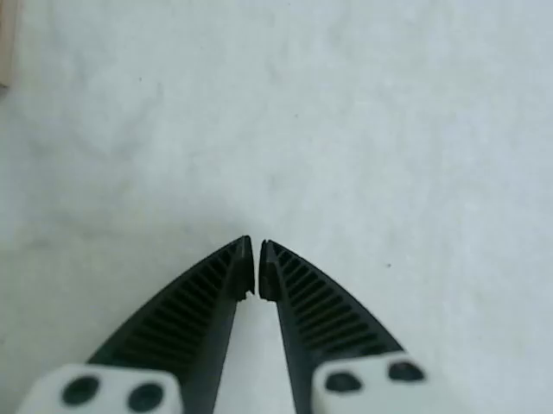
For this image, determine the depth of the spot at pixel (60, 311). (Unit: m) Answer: 0.122
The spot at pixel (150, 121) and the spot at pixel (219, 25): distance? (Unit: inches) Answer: 1.5
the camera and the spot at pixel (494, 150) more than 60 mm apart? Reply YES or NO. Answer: YES.
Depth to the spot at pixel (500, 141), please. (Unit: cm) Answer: 13.4
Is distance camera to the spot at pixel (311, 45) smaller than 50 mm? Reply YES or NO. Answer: NO.
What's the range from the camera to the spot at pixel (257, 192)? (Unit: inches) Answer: 5.0
